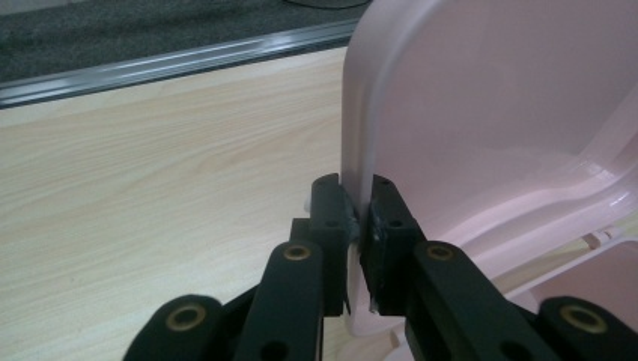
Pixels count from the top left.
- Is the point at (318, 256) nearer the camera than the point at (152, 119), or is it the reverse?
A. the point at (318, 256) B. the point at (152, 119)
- A.
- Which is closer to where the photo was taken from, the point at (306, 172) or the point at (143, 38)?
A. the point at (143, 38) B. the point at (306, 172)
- B.
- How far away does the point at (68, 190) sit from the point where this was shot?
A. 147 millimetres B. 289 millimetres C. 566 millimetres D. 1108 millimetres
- B.
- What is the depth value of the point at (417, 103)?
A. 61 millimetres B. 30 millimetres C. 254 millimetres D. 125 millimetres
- D.
